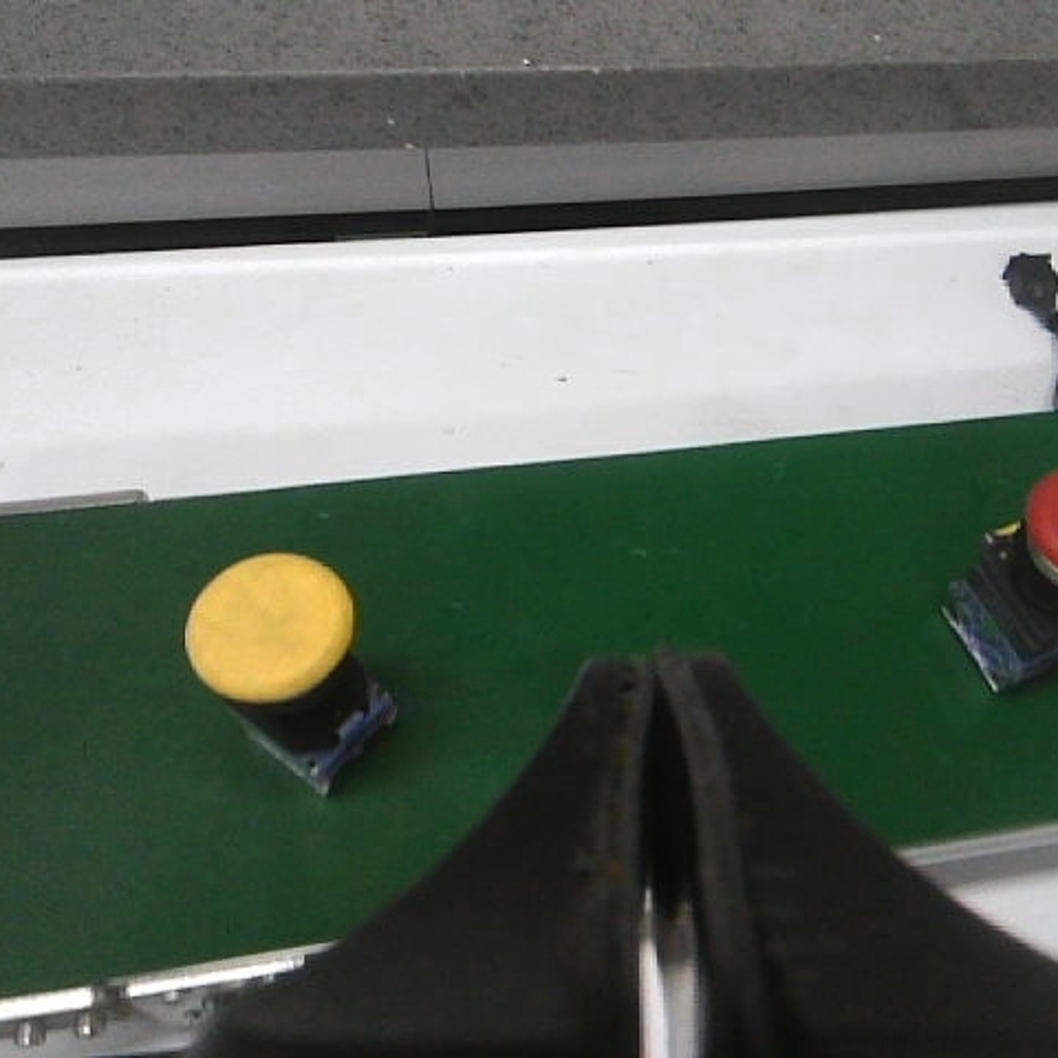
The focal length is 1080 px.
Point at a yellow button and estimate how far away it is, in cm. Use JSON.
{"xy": [272, 622], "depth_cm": 26.1}
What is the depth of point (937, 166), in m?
0.545
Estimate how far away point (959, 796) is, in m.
0.322
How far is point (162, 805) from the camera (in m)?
0.302
